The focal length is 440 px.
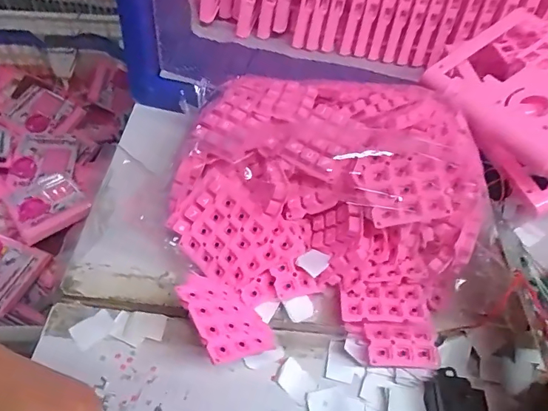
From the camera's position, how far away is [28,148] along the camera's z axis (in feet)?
3.118

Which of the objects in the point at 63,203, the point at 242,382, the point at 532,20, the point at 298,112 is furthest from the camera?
the point at 63,203

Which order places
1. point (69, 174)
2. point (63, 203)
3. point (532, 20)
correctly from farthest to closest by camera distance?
point (69, 174), point (63, 203), point (532, 20)

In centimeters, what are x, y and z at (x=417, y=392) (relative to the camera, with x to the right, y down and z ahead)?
(10.3, 13.6, 32.6)

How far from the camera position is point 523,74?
16.21 inches

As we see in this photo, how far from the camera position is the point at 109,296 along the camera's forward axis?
332mm

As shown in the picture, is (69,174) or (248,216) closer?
(248,216)

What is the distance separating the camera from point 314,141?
1.087 ft

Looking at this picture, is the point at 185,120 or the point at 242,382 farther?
the point at 185,120

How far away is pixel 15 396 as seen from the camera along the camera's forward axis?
194 mm

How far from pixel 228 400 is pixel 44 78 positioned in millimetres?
1111

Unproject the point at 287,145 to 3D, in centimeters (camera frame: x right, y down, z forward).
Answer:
(1.0, -4.5, 33.4)

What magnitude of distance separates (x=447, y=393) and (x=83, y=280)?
27.7cm

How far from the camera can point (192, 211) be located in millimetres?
335

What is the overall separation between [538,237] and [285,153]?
0.863 feet

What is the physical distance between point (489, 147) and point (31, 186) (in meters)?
0.823

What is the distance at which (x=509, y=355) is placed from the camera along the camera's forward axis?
0.349 metres

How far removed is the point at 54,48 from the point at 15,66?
115 millimetres

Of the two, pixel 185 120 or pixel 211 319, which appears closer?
pixel 211 319

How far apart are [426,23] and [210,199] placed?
358mm

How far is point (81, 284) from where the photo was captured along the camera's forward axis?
0.334 meters

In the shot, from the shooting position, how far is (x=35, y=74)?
1.129 m

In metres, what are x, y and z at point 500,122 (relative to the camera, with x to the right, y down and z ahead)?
(0.200, -0.074, 0.403)
